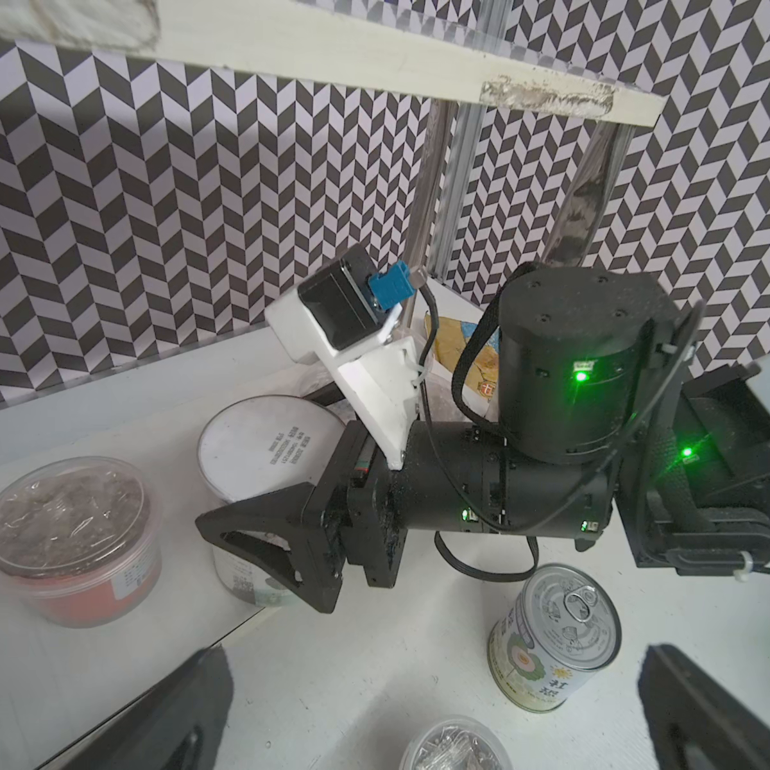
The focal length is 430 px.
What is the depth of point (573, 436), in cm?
18.7
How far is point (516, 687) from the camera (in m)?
0.323
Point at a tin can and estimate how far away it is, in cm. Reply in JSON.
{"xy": [555, 640], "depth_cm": 29.4}
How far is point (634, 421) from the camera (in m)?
0.183
